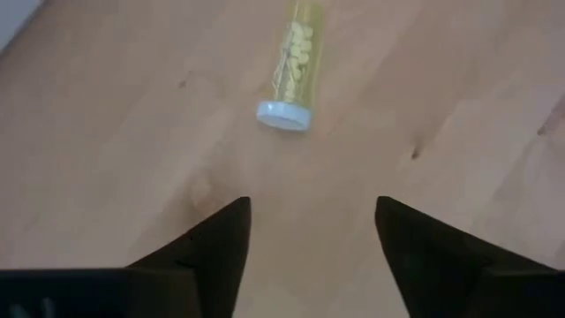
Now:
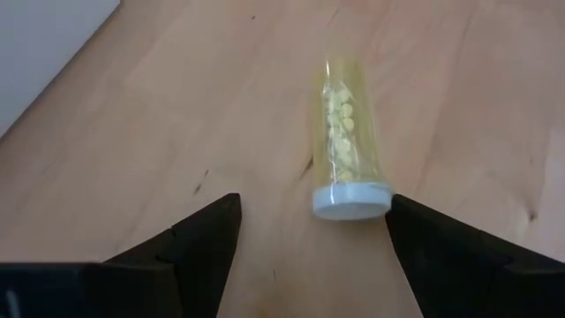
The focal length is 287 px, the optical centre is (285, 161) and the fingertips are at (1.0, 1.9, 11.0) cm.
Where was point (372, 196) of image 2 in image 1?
[296, 116]
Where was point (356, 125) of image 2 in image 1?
[309, 60]
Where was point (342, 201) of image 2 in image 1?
[273, 115]
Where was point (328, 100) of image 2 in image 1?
[295, 33]
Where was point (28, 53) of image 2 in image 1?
out of view
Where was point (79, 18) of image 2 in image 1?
out of view
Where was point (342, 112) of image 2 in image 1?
[302, 47]
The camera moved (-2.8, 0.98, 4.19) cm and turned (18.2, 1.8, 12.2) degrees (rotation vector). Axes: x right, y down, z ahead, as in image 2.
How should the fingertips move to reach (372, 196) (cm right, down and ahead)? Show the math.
Match in image 1: (296, 116)
Lens distortion: small
Corrected for the turn = (296, 116) rotated by (-18.2, -1.8, -12.2) degrees = (287, 207)
Disparity in x = 287 - 372 = -85 px
Pixels from centre = 287 - 285 = 2 px
Depth = (focal length · move right - pixels from centre · move ahead) / disparity = (287 · (-2.8) - 2 · 4.19) / (-85) = (-803.6 - 8.38) / (-85) = -811.98 / (-85) = 9.6 cm
Right of the camera = (x - centre x) · depth / focal length = (372 - 285) · 9.6 / 287 = 2.9 cm
Down from the camera = (y - centre y) · depth / focal length = (196 - 161) · 9.6 / 287 = 1.2 cm
Offset = (right, down, depth) - fingertips = (2.9, 1.2, 9.6) - (1.0, 1.9, 11.0) = (1.9, -0.7, -1.4) cm
Is that point where the fingertips would close? maybe
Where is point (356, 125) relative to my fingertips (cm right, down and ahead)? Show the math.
Match in image 1: (309, 60)
Lens distortion: small
Corrected for the turn = (309, 60) rotated by (-18.2, -1.8, -12.2) degrees = (288, 153)
Disparity in x = 288 - 356 = -68 px
Pixels from centre = 288 - 285 = 3 px
Depth = (focal length · move right - pixels from centre · move ahead) / disparity = (287 · (-2.8) - 3 · 4.19) / (-68) = (-803.6 - 12.57) / (-68) = -816.17 / (-68) = 12.0 cm
Right of the camera = (x - centre x) · depth / focal length = (356 - 285) · 12.0 / 287 = 3.0 cm
Down from the camera = (y - centre y) · depth / focal length = (125 - 161) · 12.0 / 287 = -1.5 cm
Offset = (right, down, depth) - fingertips = (3.0, -1.5, 12.0) - (1.0, 1.9, 11.0) = (2.0, -3.4, 1.0) cm
Is that point where the fingertips would close? no
